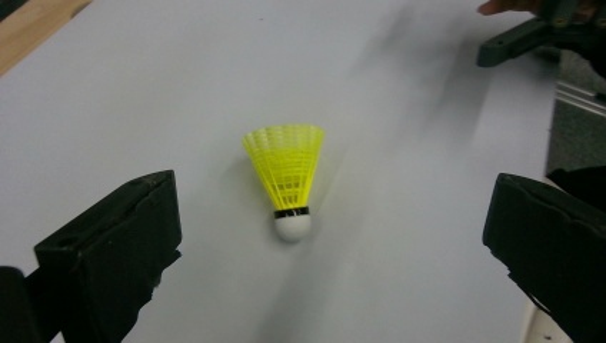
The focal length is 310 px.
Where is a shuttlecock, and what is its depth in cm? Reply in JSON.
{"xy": [286, 167], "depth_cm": 22.1}
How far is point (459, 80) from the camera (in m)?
0.314
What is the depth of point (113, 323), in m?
0.062
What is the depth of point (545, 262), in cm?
7.0
